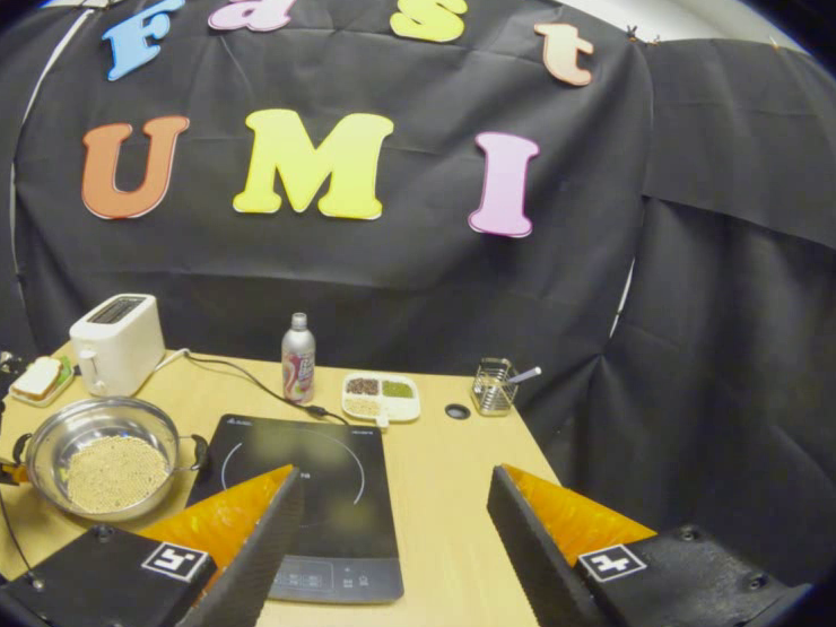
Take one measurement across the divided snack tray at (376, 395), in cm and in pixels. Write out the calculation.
Actual span ≈ 15.8 cm
Edge pixels: (341, 399), (418, 399)
Apparent span = 418 − 341 = 77 px
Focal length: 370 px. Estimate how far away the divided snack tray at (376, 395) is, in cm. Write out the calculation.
Distance = focal length × actual span ÷ apparent span = 370 × 15.8 ÷ 77 = 75.9 cm
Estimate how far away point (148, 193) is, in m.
0.705
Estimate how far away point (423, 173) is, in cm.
79.4
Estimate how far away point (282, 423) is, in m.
0.580
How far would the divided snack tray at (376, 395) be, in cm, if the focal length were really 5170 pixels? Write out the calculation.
Distance = focal length × actual span ÷ apparent span = 5170 × 15.8 ÷ 77 = 1060.9 cm
